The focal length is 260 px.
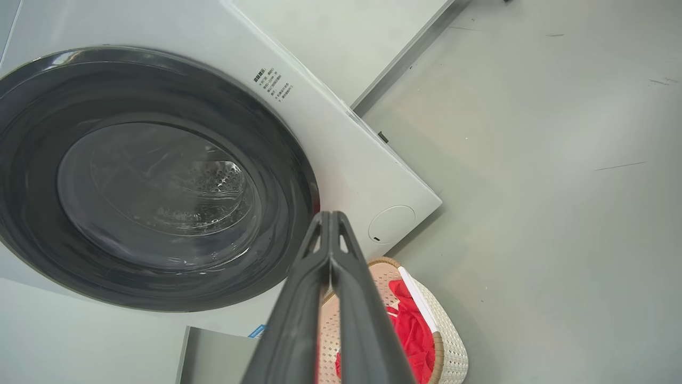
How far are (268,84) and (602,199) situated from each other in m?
0.542

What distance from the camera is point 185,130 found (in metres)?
0.390

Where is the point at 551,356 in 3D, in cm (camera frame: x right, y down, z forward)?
(29.3, 20.2, 35.3)

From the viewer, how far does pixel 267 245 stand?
509mm

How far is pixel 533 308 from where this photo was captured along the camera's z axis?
397mm

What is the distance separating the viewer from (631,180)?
381mm

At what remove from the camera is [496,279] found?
18.11 inches

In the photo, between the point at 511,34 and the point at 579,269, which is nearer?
the point at 579,269

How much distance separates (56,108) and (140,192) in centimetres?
17.7

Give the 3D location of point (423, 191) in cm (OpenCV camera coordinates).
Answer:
(17.6, -4.2, 56.2)

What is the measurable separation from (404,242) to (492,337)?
0.942 ft

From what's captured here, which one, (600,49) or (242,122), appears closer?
(242,122)

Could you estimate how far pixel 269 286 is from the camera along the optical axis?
0.557m

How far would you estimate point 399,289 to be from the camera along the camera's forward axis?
49.7 cm

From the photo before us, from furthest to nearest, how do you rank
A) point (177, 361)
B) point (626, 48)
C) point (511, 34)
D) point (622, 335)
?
point (177, 361) > point (511, 34) > point (626, 48) > point (622, 335)

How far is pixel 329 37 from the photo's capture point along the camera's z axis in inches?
35.01

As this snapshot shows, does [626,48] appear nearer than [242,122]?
No

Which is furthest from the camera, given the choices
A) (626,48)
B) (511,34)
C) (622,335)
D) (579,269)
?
(511,34)

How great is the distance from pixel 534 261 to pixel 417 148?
1.533 ft

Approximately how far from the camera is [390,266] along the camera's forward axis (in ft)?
1.571

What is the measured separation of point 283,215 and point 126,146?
0.261 m

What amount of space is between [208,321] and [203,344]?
73.2cm

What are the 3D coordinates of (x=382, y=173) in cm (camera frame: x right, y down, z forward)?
(8.1, -7.5, 50.9)
